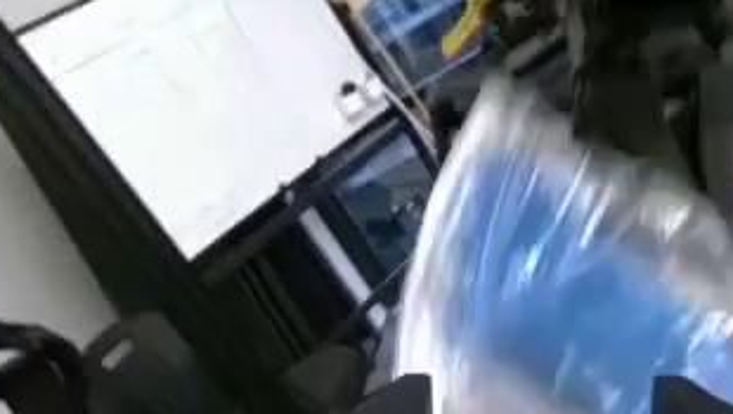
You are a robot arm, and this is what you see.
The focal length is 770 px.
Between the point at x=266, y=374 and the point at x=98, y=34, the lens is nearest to the point at x=266, y=374.
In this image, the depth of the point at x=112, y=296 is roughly 10.2 ft.
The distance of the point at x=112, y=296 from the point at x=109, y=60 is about 2.9 ft.
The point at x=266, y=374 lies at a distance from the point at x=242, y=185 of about 8.1 ft.
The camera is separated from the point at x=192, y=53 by 10.1 ft.
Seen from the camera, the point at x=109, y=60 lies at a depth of 9.6 ft.
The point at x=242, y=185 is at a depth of 10.2 ft.
